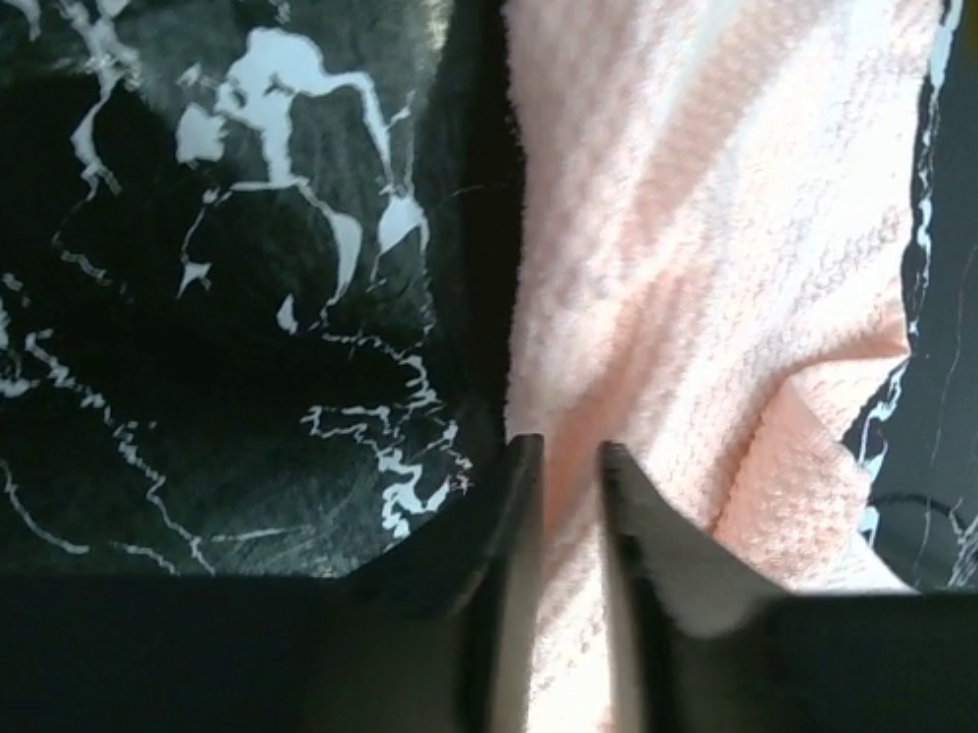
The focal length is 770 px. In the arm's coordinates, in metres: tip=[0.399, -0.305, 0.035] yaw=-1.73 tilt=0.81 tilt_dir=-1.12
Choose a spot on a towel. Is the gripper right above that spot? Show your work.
Towel: pixel (722, 36)
Going straight down, the gripper lands at: (521, 428)
Gap right in the picture ~ 0.048 m
Gap up in the picture ~ 0.075 m
Picture right, in the arm's axes = (cos(yaw), sin(yaw)) = (cos(-1.73), sin(-1.73)) = (-0.159, -0.987)
Picture up, in the arm's axes = (-sin(yaw), cos(yaw)) = (0.987, -0.159)
Move = gap right * picture right + gap up * picture up = 0.048 * (-0.159, -0.987) + 0.075 * (0.987, -0.159) = (0.066, -0.059) m
New position = tip + move = (0.399, -0.305) + (0.066, -0.059) = (0.465, -0.364) m
Length of the move = sqrt(0.066**2 + (-0.059)**2) = 0.089 m
Lined up (within 0.02 m)? 0.089 >= 0.02, so no
